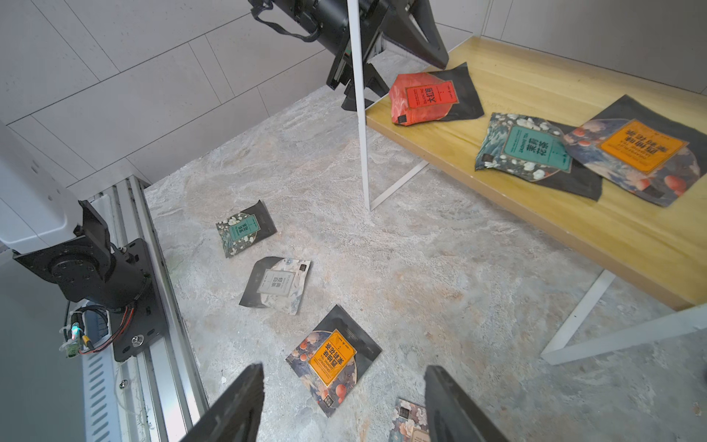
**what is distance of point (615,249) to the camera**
6.3 in

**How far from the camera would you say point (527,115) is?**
9.4 in

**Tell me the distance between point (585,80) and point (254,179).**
19.8 in

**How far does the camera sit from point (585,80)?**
9.9 in

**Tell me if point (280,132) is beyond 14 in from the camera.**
yes

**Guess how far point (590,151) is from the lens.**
7.8 in

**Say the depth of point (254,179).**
20.1 in

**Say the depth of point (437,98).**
10.3 in

